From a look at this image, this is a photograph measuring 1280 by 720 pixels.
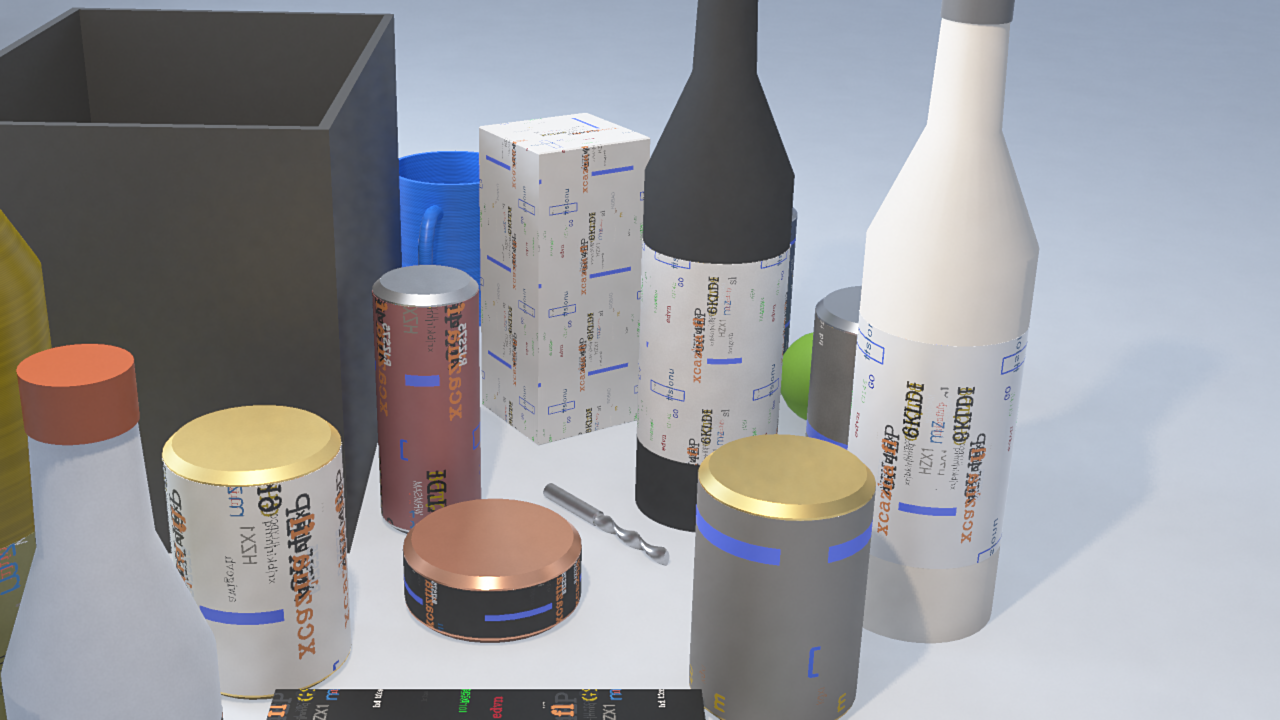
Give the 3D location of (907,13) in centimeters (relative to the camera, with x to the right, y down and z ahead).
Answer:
(40.2, -52.0, 233.6)

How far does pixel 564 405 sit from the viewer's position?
916 millimetres

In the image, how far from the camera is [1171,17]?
2.369 metres

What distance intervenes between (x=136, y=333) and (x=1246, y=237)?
0.970 m

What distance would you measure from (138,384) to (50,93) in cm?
25.8

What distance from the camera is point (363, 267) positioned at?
83.9 centimetres

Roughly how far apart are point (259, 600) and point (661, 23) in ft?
5.468

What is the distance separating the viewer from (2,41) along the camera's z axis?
195.8 cm

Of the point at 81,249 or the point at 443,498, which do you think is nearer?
the point at 81,249

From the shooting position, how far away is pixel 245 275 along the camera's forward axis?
0.733 m

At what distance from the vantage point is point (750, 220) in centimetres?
75.9

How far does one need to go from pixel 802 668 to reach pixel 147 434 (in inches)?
13.49

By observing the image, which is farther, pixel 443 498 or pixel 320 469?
pixel 443 498

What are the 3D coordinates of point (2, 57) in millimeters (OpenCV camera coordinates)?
(-343, -163, 837)

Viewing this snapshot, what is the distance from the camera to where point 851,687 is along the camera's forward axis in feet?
2.189

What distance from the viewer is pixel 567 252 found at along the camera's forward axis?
0.880 meters

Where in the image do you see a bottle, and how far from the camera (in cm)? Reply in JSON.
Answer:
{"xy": [945, 346], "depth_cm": 67.3}

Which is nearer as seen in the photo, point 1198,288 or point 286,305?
point 286,305
